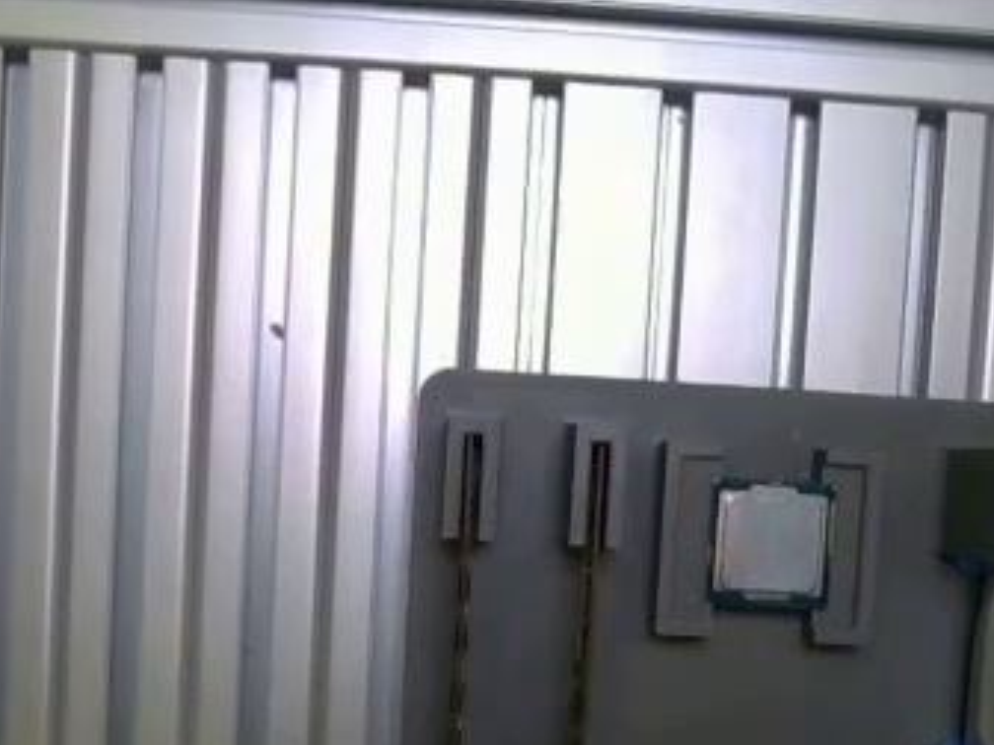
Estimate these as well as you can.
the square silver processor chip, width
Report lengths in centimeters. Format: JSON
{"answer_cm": 3.3}
